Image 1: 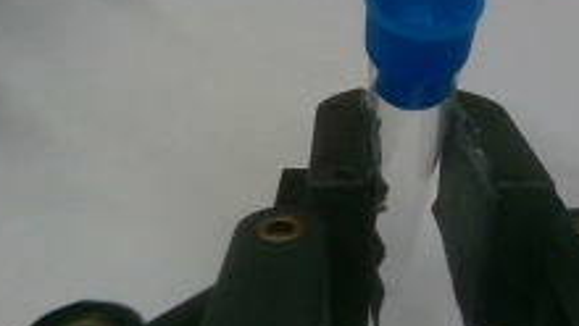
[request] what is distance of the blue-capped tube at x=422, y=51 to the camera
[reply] Around 6.8cm
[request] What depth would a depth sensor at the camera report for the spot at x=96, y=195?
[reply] Around 27.4cm
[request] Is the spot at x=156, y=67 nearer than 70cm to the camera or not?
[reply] Yes
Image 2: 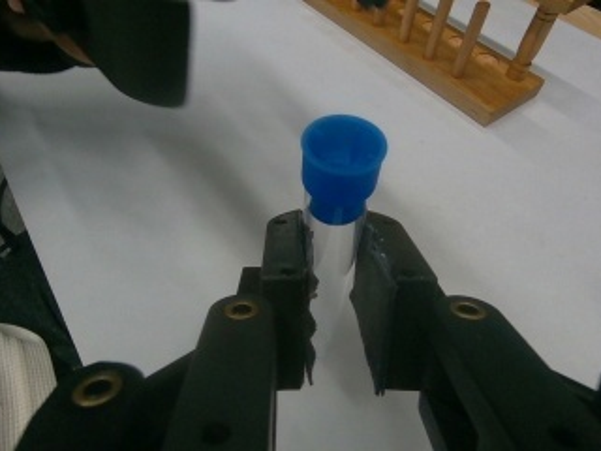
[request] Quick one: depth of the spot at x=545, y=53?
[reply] Around 37.4cm
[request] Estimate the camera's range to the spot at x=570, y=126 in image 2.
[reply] Around 31.8cm
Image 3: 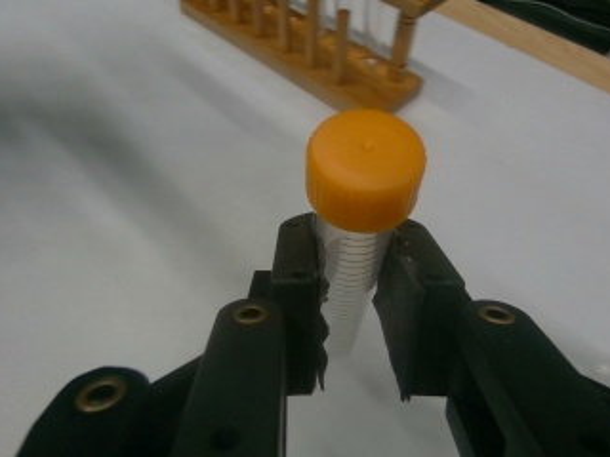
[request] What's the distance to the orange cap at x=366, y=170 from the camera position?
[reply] Around 5.5cm
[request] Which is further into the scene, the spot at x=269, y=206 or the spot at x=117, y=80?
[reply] The spot at x=117, y=80
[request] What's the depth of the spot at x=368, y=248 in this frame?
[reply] Around 8.3cm
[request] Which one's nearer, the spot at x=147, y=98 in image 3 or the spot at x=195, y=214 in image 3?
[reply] The spot at x=195, y=214 in image 3
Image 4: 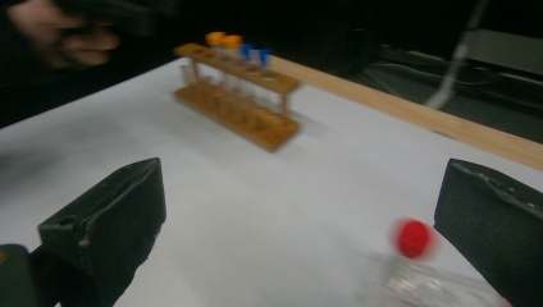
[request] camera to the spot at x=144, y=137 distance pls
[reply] Around 43.3cm
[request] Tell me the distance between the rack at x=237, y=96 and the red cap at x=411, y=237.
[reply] Around 30.1cm
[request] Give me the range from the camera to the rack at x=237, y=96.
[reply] Around 39.5cm
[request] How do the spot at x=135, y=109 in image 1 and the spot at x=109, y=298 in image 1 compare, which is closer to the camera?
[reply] The spot at x=109, y=298 in image 1
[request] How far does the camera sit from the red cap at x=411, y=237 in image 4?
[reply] Around 15.2cm
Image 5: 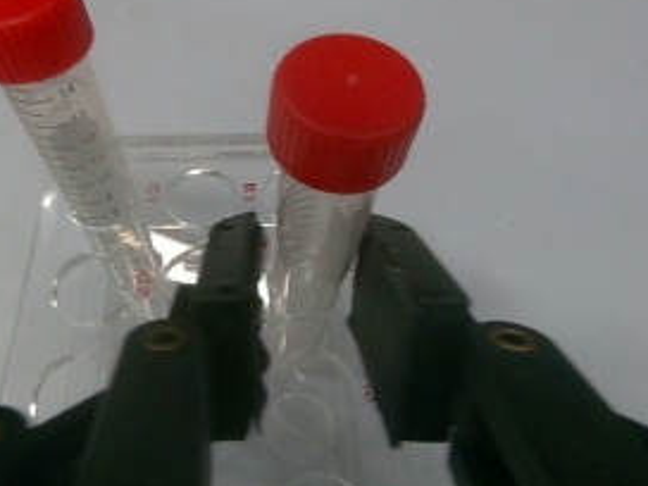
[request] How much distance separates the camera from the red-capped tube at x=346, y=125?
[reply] Around 5.4cm
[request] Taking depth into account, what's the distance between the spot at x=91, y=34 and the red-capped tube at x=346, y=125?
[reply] Around 5.4cm
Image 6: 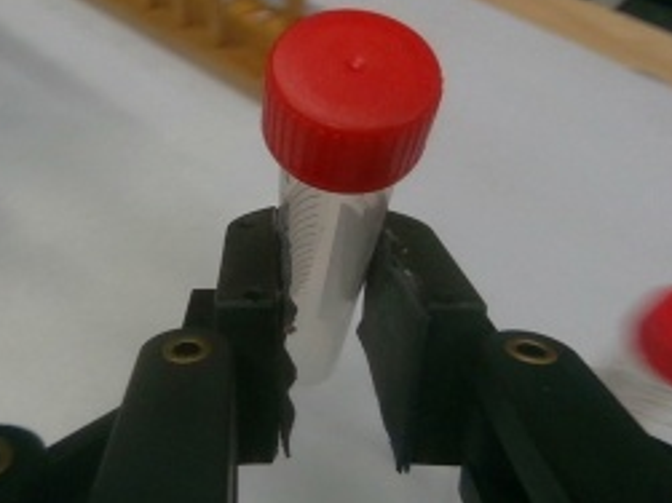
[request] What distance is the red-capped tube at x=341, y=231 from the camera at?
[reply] Around 7.8cm
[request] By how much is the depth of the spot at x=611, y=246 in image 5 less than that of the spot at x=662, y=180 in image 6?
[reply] 12.4cm
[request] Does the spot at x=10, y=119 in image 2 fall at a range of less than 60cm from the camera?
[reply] Yes
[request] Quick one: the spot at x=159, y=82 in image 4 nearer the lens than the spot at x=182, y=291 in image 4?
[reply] No
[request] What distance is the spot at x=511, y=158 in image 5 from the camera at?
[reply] Around 23.4cm
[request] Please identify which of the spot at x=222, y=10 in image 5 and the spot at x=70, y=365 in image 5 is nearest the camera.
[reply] The spot at x=70, y=365 in image 5
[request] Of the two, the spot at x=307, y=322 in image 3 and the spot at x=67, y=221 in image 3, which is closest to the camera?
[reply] The spot at x=307, y=322 in image 3
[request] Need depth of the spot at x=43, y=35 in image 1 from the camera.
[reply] Around 33.3cm
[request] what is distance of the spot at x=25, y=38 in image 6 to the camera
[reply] Around 34.4cm
